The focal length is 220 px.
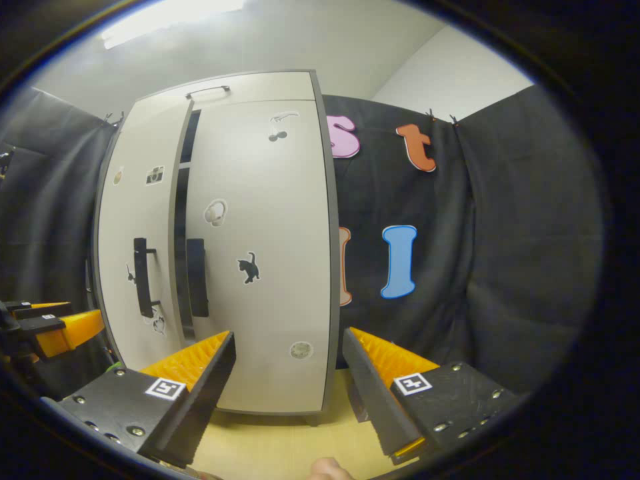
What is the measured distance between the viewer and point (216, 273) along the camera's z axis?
1.058ft

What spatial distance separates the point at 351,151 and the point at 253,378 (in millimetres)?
834

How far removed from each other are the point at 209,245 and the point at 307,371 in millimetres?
326

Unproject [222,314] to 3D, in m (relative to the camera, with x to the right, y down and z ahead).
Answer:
(-0.168, 0.151, 0.319)

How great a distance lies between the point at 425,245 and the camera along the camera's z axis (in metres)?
0.741

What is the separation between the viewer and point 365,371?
95mm

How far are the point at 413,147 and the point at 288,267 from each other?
2.562ft

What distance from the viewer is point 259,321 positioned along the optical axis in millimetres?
326

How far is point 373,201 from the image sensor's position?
727 mm

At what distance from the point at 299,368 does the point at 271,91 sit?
0.682 metres

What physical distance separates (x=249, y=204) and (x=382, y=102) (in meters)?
1.737

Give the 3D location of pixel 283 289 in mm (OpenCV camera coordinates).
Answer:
(-58, 92, 334)

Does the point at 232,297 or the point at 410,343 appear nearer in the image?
the point at 232,297

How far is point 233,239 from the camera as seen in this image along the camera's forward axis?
329mm

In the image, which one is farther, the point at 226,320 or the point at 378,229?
the point at 378,229

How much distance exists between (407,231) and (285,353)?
0.618 meters

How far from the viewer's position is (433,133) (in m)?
0.766

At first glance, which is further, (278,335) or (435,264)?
(435,264)

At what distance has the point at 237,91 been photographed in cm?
36.3

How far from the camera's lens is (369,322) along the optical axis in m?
0.741

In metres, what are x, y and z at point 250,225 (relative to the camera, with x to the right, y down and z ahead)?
(-0.115, -0.029, 0.334)
